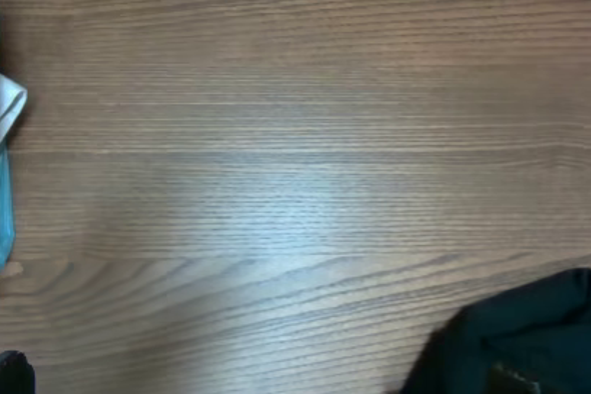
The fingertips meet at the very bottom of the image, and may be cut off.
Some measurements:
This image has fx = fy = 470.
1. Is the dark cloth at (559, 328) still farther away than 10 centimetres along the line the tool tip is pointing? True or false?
True.
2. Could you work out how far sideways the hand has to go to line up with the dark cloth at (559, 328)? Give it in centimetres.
Right 26.8 centimetres.
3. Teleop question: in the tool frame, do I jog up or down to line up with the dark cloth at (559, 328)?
Down.
